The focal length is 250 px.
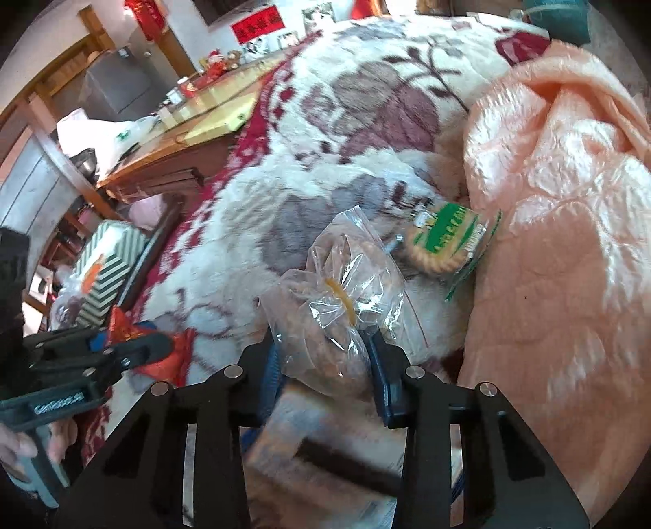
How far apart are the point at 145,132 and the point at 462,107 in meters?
1.46

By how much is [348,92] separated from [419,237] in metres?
0.21

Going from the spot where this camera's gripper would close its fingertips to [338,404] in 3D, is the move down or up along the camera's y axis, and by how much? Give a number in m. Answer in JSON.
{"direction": "down", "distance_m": 0.032}

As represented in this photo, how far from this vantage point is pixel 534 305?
0.270 feet

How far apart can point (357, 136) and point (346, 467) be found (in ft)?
0.99

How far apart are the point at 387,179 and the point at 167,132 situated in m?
0.83

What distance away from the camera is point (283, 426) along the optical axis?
0.360ft

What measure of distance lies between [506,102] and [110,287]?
45.2 centimetres

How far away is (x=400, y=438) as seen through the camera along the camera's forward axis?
94 millimetres

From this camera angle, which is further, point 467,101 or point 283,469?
point 467,101

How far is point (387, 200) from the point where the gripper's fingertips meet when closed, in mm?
124

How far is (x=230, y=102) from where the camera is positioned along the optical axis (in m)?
0.50

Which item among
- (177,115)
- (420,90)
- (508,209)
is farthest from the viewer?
(177,115)

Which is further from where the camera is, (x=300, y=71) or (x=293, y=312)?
(x=300, y=71)

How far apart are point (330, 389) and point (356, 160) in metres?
0.23

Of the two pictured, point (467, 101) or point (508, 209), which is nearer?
point (508, 209)

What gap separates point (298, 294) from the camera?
0.10 m

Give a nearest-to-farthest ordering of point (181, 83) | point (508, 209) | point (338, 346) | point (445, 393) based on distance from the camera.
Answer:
point (445, 393)
point (338, 346)
point (508, 209)
point (181, 83)

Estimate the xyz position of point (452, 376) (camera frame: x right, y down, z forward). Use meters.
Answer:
(0.075, 0.063, 0.120)

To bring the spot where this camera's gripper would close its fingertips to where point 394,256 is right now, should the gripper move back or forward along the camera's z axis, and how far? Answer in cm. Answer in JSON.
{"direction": "forward", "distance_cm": 4.1}

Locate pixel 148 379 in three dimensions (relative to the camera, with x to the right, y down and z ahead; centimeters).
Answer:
(-14.4, 9.4, 15.5)

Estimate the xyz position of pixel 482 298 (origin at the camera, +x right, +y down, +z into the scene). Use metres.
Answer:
(0.087, 0.017, 0.116)

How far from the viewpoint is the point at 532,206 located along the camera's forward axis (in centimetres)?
9.4

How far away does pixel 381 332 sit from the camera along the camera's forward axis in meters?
0.10

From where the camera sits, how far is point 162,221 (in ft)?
0.97

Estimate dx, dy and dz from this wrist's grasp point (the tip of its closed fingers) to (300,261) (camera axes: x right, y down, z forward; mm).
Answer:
(-17, -40, 55)

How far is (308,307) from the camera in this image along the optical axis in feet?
0.31
